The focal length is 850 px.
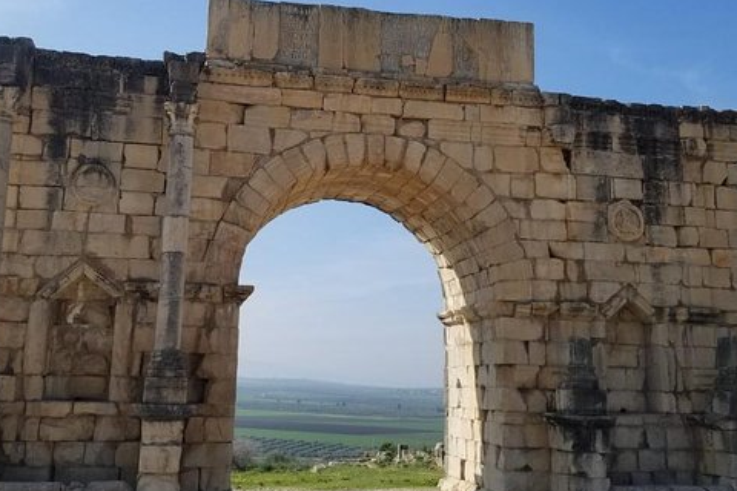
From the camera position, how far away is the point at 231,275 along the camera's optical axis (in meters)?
9.77

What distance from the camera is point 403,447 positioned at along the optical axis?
79.0 ft

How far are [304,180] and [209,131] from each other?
1.31 metres

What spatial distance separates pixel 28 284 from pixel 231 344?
233 cm

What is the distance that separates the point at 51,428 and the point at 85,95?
377cm

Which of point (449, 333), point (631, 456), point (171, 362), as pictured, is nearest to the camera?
point (171, 362)

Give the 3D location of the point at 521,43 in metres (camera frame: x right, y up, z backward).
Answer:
(2.00, 2.65, -11.17)

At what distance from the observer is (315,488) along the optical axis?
14.8m

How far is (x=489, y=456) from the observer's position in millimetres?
10686

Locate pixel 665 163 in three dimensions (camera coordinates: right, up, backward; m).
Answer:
(3.86, 1.07, -11.22)

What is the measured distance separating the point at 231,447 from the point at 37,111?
442cm

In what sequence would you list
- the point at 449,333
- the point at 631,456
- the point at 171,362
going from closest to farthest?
1. the point at 171,362
2. the point at 631,456
3. the point at 449,333

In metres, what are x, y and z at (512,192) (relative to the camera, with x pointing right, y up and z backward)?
(1.80, 0.67, -10.76)

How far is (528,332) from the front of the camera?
1048 cm

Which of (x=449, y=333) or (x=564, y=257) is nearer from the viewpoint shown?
(x=564, y=257)

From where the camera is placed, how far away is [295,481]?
1608 centimetres

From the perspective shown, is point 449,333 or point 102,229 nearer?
point 102,229

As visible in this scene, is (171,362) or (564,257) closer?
(171,362)

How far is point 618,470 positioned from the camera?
10.4 m

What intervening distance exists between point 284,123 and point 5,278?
3.64 metres

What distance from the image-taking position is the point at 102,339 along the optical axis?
9464mm

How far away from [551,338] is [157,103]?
5508 millimetres

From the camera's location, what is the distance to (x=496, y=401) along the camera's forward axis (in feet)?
34.3
